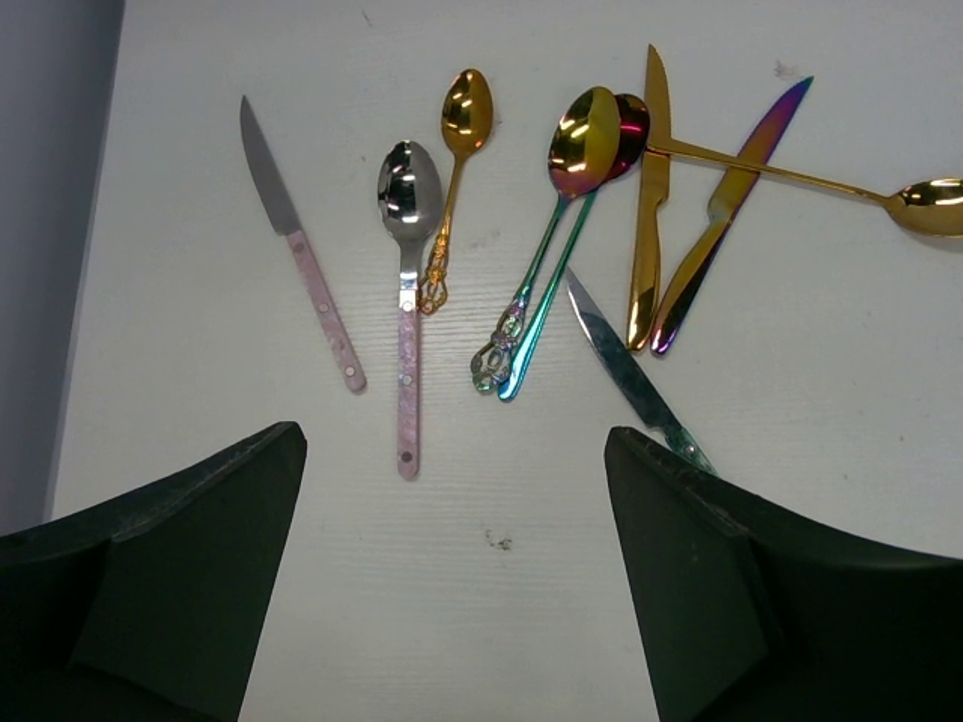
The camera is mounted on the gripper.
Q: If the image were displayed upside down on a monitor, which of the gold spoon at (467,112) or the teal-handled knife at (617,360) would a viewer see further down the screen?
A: The gold spoon.
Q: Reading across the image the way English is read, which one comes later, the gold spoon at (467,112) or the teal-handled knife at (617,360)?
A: The teal-handled knife.
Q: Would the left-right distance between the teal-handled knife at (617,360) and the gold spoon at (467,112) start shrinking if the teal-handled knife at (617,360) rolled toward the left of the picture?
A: Yes.
